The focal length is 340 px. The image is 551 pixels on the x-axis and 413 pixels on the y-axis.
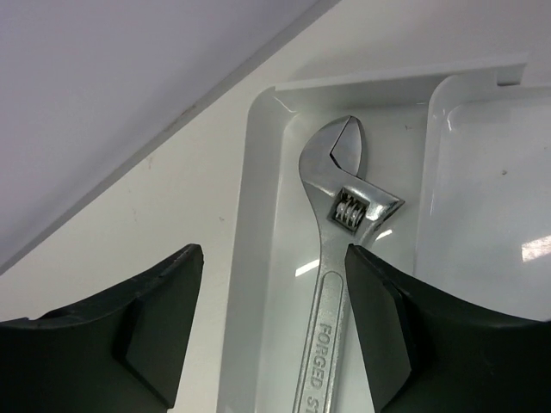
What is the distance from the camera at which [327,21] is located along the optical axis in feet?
0.753

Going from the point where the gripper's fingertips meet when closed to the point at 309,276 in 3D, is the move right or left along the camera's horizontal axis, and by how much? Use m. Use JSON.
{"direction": "right", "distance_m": 0.023}

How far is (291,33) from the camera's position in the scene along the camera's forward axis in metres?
0.246

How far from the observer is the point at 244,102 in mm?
257

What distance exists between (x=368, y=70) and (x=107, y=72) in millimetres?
177

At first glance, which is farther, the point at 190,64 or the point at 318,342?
the point at 190,64

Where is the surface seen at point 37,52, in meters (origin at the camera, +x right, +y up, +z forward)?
(-0.144, 0.094, 0.205)

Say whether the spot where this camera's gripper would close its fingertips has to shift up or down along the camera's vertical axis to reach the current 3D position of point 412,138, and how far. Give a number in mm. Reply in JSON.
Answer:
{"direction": "up", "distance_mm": 57}

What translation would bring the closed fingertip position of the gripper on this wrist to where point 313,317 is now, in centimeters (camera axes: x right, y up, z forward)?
(2.5, -4.8, 5.7)

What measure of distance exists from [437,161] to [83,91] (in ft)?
0.791

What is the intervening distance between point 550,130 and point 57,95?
11.76 inches

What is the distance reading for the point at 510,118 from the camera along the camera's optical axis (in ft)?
0.542

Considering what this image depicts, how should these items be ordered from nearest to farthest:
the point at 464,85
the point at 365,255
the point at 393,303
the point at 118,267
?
the point at 393,303
the point at 365,255
the point at 464,85
the point at 118,267

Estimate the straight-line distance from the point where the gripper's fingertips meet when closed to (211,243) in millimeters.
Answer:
120

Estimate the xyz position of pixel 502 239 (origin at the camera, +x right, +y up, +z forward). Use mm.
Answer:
(111, -17, 162)

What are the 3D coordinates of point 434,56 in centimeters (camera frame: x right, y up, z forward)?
(9.0, 8.2, 18.6)

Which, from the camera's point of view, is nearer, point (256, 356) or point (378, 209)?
point (378, 209)

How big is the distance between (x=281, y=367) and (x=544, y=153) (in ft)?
0.609

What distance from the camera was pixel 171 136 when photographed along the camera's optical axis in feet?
0.971

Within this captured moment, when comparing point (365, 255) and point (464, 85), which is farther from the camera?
point (464, 85)

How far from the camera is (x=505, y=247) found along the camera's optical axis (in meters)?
0.162

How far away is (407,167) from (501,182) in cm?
4.5

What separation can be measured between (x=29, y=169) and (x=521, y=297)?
372 millimetres

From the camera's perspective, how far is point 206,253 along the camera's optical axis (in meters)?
0.261

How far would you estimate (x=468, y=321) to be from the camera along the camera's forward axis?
0.207 feet

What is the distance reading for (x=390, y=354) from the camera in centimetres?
9.2

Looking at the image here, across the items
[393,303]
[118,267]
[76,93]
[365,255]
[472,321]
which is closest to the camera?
[472,321]
